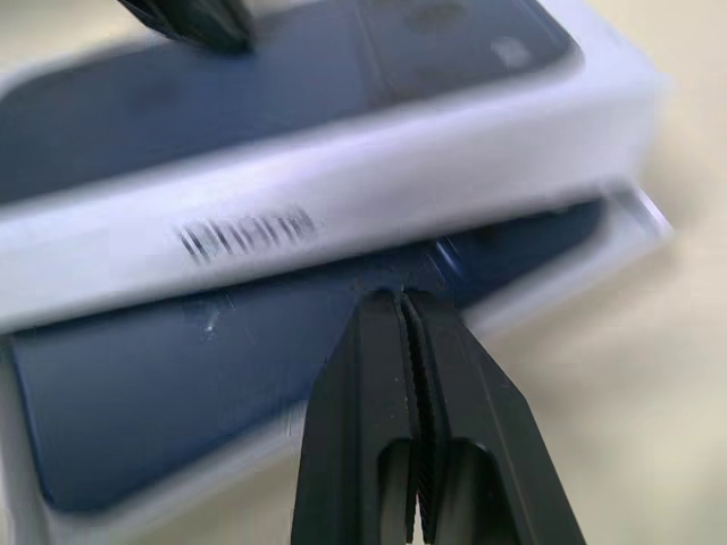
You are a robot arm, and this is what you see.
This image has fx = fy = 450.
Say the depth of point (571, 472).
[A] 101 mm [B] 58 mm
A
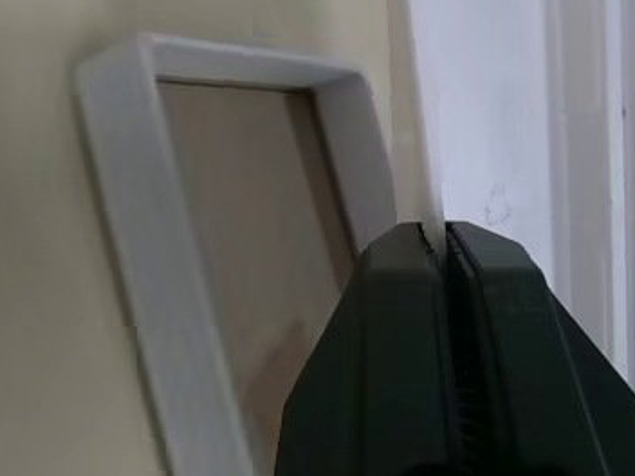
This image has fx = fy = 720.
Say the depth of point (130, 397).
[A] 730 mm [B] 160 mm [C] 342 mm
B
